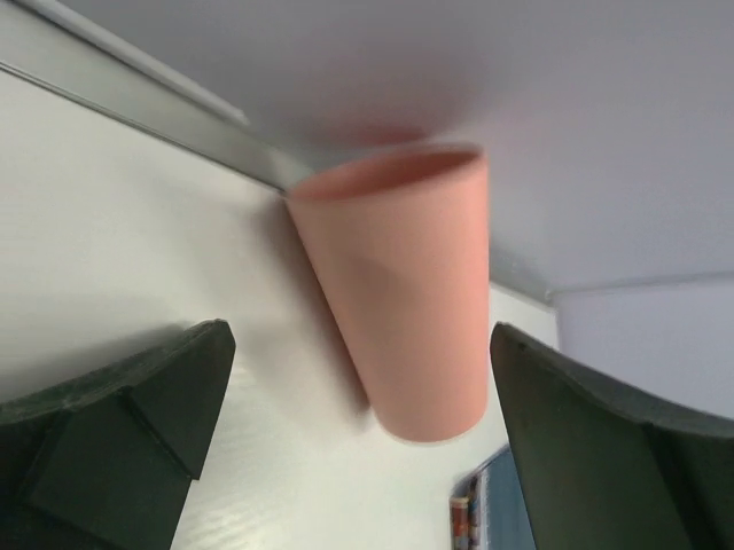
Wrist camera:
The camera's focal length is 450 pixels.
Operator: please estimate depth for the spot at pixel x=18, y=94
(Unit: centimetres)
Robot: 11.4 centimetres
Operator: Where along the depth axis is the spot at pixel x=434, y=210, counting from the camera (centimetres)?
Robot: 15.0 centimetres
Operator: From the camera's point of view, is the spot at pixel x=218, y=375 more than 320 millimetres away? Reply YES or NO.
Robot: NO
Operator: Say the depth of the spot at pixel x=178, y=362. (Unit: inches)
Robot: 4.4 inches
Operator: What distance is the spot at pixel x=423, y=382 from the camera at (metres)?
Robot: 0.191 metres
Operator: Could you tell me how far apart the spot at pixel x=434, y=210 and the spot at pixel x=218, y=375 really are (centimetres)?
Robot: 8.7 centimetres
